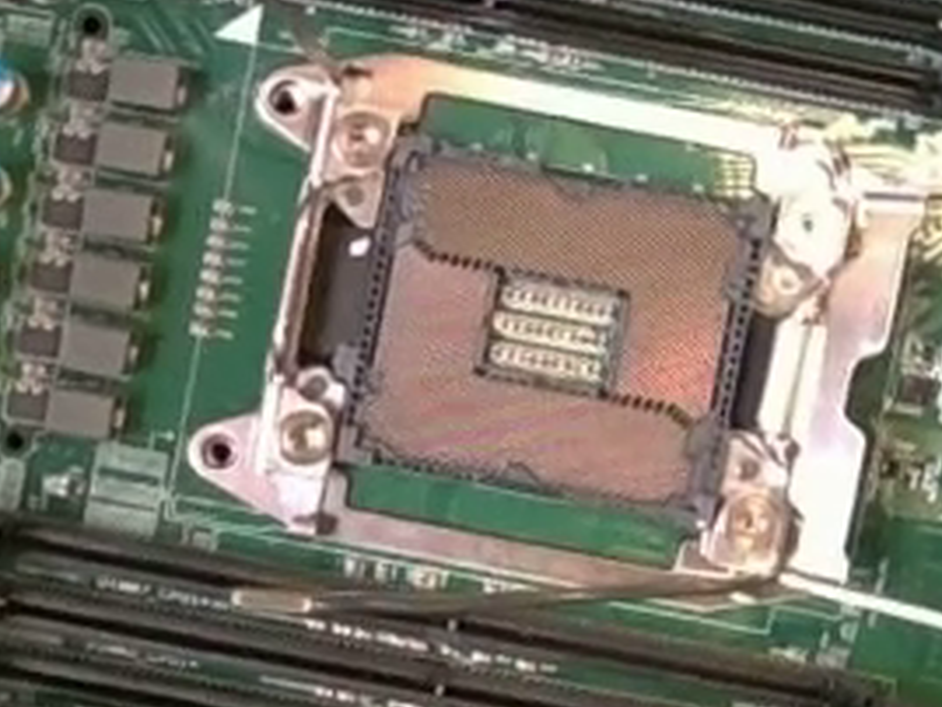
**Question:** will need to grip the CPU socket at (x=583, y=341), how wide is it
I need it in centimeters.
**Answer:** 8.6 centimeters.

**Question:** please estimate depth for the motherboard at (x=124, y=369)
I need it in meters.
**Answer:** 0.211 meters.

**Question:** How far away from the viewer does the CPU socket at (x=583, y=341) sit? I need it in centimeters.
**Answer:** 21.6 centimeters.

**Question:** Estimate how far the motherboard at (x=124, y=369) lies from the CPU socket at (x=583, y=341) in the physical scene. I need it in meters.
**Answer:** 0.071 meters.

